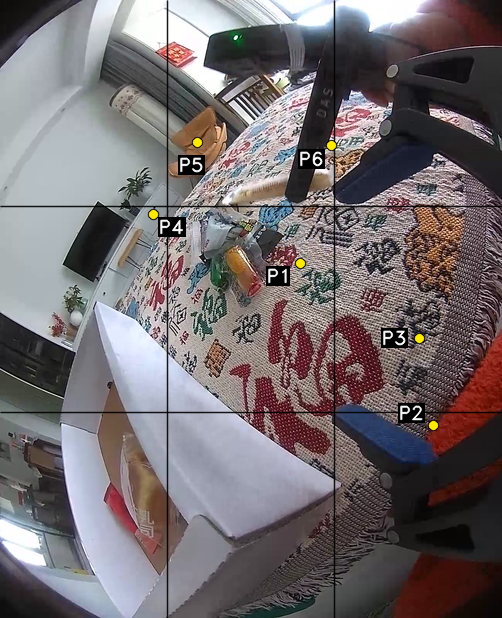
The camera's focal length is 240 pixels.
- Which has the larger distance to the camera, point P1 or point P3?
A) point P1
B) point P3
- A
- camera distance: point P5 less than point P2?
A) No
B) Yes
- A
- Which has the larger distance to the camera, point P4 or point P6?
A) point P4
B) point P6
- A
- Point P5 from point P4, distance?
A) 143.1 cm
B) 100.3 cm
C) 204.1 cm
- B
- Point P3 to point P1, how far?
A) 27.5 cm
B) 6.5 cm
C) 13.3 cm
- C
